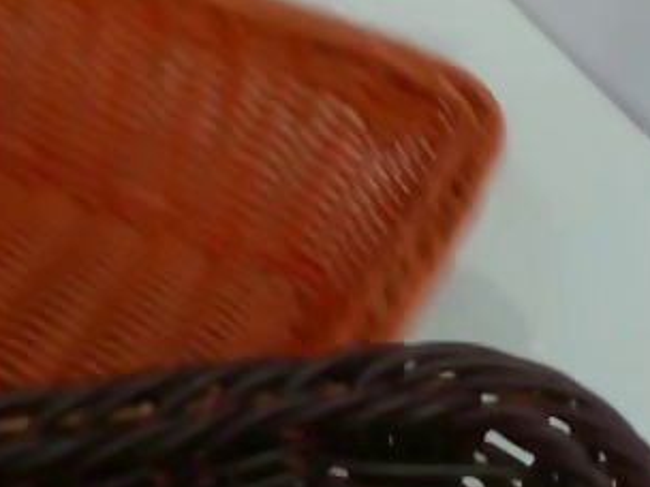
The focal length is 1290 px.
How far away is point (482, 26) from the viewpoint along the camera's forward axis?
0.616 m

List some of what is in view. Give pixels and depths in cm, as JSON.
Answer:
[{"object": "orange basket", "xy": [9, 178], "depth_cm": 47.4}]

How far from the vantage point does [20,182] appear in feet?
1.552

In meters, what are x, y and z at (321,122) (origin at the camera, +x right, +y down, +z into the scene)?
(-0.001, -0.041, 0.444)

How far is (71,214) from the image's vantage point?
0.468 meters

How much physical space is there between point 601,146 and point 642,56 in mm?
45

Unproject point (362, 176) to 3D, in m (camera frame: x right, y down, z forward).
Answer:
(0.013, -0.023, 0.442)

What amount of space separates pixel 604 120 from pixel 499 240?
113mm

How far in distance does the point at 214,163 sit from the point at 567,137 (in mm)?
181

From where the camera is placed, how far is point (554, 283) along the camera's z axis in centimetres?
49.3

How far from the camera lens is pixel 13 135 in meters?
0.470

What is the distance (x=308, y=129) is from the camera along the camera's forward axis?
0.446 m

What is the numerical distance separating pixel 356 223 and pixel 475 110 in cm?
5.7

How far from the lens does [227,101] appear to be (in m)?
0.450

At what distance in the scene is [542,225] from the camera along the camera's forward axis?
515 millimetres
